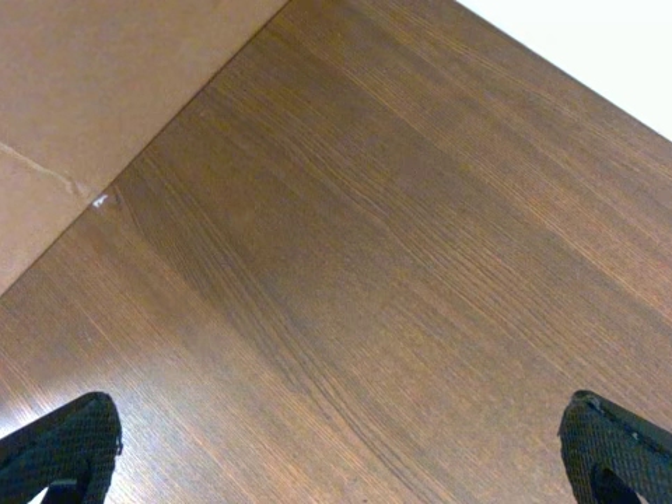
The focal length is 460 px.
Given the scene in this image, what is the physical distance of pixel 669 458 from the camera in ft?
0.211

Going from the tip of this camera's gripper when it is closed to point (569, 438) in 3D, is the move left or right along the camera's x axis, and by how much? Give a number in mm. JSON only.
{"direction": "right", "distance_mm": 47}

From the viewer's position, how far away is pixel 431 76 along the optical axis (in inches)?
19.37

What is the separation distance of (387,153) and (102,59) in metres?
0.282

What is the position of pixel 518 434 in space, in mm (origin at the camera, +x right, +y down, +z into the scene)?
(164, 164, 401)

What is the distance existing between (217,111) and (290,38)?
0.120 meters

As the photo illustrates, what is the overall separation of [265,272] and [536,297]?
0.267 meters

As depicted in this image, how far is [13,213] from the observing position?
449 millimetres

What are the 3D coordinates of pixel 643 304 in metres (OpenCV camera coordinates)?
(0.284, 0.048, 0.409)

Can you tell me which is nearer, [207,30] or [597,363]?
[597,363]

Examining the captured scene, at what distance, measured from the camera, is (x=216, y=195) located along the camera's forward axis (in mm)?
497

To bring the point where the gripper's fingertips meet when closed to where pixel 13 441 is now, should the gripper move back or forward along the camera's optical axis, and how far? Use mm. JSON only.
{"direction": "back", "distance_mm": 24}

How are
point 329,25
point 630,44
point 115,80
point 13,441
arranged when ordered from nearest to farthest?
point 13,441
point 630,44
point 115,80
point 329,25

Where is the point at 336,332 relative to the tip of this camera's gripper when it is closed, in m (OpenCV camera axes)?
(-0.001, 0.045, 0.349)

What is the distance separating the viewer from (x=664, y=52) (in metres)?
0.374

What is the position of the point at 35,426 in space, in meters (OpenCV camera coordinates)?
(-0.050, 0.029, 0.076)

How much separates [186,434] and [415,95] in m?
0.419

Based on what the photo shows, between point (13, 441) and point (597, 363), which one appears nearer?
point (13, 441)

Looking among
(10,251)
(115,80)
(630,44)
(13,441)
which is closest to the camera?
(13,441)

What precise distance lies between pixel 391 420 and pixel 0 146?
16.58 inches

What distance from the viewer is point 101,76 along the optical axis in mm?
423

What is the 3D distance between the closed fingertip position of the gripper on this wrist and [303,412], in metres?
0.359

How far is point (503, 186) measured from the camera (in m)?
0.453

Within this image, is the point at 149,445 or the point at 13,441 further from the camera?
the point at 149,445

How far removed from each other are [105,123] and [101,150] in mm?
32

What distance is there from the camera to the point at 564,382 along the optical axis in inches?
15.92

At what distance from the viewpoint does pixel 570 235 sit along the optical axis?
433mm
